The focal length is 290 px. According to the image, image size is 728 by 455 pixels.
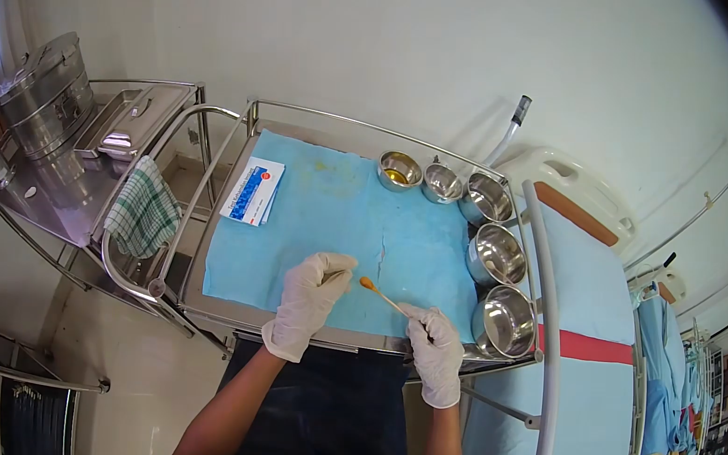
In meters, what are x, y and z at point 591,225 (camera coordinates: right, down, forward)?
(0.844, -0.025, 0.809)

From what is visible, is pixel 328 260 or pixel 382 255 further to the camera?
pixel 382 255

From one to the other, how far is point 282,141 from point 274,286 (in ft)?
0.931

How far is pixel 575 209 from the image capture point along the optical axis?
0.828 meters

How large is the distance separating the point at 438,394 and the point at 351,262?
0.217m

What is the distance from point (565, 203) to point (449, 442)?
2.904ft

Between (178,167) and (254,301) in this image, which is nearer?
(254,301)

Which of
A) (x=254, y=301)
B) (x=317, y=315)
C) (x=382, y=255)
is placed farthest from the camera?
(x=382, y=255)

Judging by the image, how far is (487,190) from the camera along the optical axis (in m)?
0.558

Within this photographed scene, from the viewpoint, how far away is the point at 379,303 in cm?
40.3

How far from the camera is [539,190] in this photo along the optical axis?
850 mm

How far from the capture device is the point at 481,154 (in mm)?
942

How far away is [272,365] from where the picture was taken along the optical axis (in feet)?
0.945

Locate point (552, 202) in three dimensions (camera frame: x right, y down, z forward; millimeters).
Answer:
(660, -98, 841)

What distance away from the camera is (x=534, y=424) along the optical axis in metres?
0.368

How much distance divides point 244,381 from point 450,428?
282mm

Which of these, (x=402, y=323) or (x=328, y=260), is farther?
(x=402, y=323)

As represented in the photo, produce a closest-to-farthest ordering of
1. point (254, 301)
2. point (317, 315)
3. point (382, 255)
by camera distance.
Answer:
1. point (317, 315)
2. point (254, 301)
3. point (382, 255)

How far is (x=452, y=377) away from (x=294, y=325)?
219 mm

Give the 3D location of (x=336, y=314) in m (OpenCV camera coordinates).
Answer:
(-0.037, 0.118, 0.377)

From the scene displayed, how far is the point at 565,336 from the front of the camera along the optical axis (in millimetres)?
631

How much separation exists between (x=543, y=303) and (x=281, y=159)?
588 millimetres

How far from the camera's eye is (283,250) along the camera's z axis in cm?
39.8
